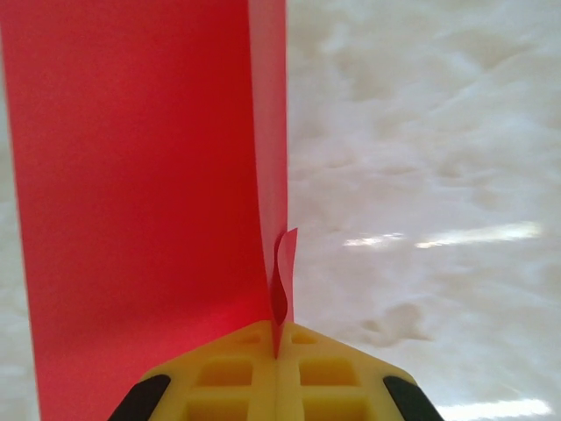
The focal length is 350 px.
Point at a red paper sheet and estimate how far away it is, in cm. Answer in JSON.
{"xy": [146, 105], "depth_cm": 23.2}
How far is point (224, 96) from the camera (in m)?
0.230
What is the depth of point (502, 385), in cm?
22.4
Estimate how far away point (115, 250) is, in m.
0.237
